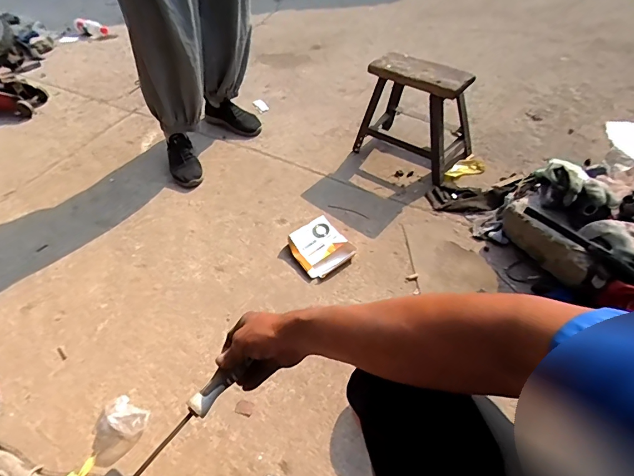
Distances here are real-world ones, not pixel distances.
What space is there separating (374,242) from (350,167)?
0.983ft

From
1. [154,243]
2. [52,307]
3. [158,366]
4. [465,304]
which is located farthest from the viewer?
[154,243]

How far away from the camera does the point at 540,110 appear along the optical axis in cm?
115.3

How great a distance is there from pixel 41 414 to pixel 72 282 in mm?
316

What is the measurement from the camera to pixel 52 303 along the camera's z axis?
94.8 centimetres

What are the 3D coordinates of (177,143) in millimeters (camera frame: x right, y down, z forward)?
(-412, -278, 1192)

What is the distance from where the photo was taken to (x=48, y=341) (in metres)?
0.89

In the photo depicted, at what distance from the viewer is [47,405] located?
797 mm

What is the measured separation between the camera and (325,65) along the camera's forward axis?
1.51m

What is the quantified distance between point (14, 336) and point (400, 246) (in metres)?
0.91

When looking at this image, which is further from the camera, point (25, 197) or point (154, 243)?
point (25, 197)

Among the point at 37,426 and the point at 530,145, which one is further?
the point at 530,145

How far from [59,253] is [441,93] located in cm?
103.5

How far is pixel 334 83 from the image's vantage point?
144.2 centimetres

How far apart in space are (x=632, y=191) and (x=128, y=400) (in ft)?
3.69

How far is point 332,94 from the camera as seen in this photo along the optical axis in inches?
55.82

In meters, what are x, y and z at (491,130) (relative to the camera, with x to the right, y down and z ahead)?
(0.511, -0.313, 1.184)

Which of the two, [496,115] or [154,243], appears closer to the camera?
[154,243]

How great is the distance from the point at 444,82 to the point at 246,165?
0.61 m

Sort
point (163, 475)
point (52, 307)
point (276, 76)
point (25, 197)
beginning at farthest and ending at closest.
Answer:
point (276, 76) → point (25, 197) → point (52, 307) → point (163, 475)

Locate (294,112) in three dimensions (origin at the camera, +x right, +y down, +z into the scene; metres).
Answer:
(-0.077, -0.430, 1.389)

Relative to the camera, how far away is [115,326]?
2.952 ft

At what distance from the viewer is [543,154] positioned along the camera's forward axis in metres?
1.09
